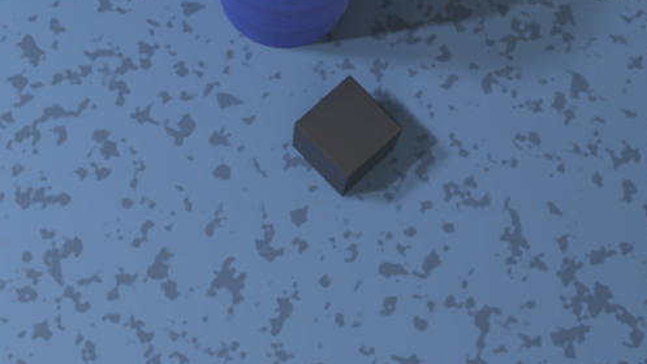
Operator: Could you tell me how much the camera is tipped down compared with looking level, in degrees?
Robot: 74°.
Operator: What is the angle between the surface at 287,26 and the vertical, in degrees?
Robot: 6°.
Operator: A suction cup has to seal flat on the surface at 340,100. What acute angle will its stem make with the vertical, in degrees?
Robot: 0°.
